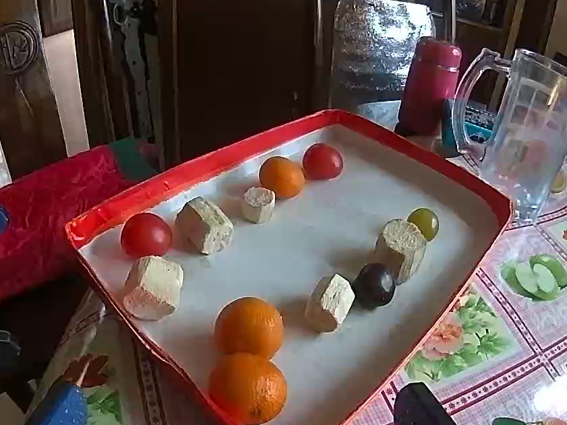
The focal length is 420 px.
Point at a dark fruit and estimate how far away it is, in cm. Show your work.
Location: (374, 285)
Opposite edges: (370, 263), (378, 307)
Apparent size = √((378 - 370)² + (307 - 263)²) = 45 px
Real size ≈ 2.7 cm
Depth = focal length × real size / apparent size = 420 × 2.7 / 45 = 25.2 cm
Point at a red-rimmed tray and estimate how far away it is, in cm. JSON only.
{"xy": [172, 173], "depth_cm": 29.8}
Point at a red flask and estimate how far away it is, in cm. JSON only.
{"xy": [429, 87], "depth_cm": 46.3}
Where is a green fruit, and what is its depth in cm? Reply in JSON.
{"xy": [425, 223], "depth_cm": 28.1}
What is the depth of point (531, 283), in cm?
27.0
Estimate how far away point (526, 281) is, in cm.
27.1
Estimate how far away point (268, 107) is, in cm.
120.6
